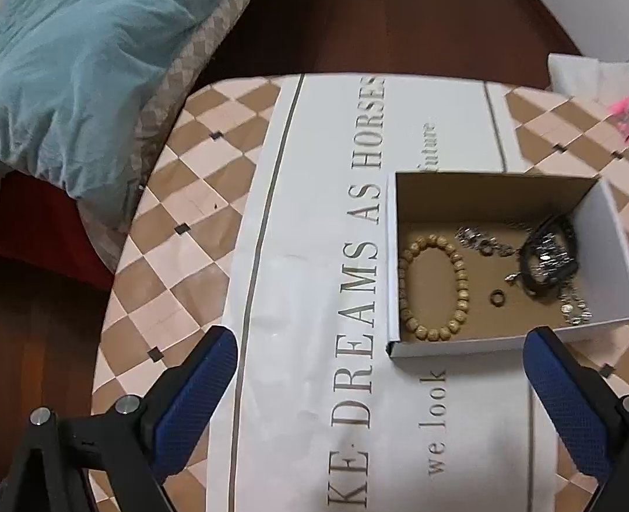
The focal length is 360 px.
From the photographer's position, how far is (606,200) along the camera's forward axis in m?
0.206

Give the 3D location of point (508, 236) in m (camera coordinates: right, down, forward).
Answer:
(0.169, -0.015, 0.280)

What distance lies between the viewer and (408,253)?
28.3cm

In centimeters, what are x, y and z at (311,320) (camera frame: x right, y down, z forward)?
(-0.4, 5.1, 28.1)

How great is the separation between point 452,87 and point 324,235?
24.2cm

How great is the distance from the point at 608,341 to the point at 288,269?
28.9 centimetres

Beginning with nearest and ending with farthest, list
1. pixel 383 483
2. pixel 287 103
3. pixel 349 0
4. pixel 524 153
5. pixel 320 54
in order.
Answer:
pixel 383 483
pixel 524 153
pixel 287 103
pixel 320 54
pixel 349 0

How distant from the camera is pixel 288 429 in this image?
0.813 ft

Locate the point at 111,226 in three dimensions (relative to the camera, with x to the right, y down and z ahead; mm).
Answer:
(-266, -31, 410)

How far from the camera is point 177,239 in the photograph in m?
0.332

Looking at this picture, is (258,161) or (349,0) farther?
(349,0)

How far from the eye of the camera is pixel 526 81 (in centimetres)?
95.7

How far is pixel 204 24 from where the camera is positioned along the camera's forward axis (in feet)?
1.714

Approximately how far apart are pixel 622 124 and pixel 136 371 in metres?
1.023

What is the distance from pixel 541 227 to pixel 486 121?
0.503 feet

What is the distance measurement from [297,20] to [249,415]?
1.468 meters

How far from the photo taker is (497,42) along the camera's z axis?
105.8 cm

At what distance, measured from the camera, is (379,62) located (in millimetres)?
1064

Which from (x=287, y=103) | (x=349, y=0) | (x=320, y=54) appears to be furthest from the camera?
(x=349, y=0)

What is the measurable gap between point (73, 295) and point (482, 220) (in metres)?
1.053

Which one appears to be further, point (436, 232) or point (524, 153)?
point (524, 153)

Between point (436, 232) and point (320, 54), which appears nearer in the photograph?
point (436, 232)

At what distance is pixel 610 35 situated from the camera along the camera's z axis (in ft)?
2.223
